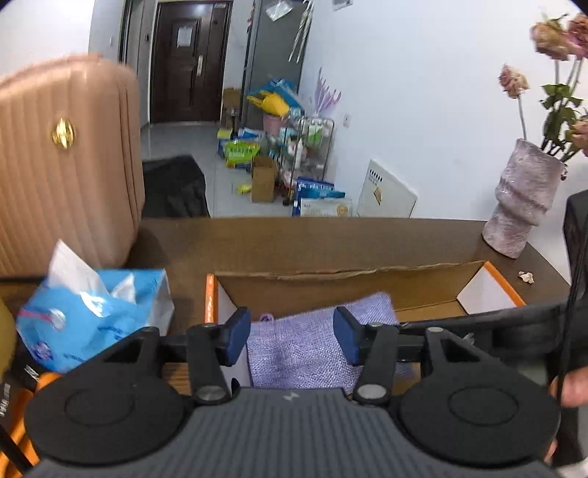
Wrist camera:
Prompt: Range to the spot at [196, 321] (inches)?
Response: The camera is 9.8in from the spot at [196, 321].

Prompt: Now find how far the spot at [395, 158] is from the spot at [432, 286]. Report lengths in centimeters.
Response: They're about 104.4cm apart.

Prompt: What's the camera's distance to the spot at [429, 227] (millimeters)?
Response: Depth: 488mm.

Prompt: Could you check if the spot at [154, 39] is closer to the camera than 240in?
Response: yes

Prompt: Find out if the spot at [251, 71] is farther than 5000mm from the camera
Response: no

